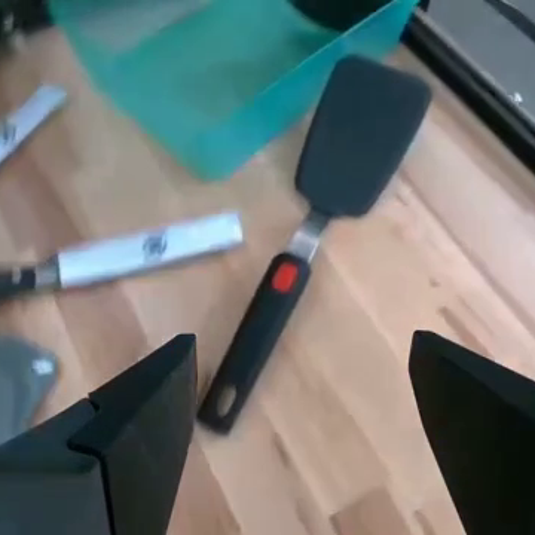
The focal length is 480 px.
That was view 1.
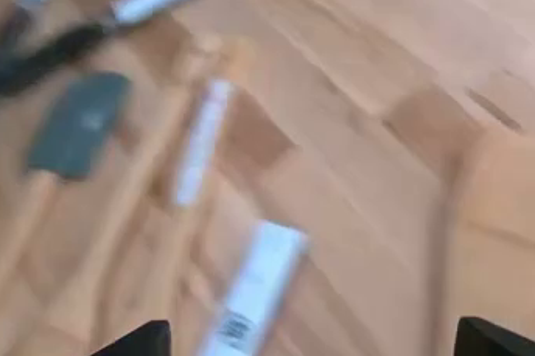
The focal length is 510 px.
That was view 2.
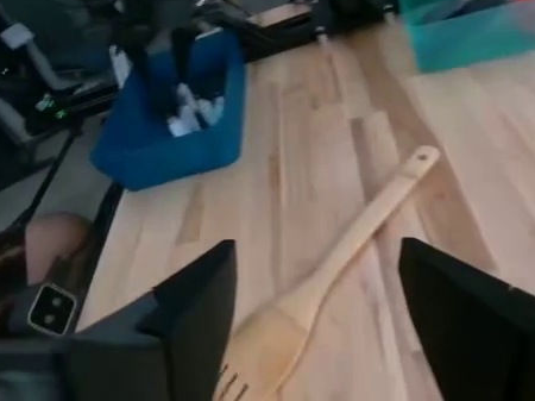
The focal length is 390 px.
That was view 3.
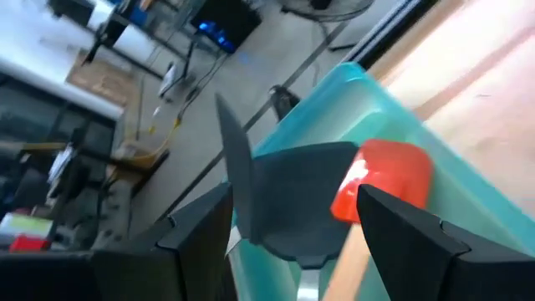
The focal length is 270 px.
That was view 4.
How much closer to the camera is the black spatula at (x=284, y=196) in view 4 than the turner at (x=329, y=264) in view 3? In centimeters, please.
7.7 cm
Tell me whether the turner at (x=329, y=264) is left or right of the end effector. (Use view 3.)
right
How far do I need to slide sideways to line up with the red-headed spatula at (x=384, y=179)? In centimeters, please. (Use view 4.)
8.1 cm to the right
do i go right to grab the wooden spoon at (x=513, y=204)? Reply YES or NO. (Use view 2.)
YES
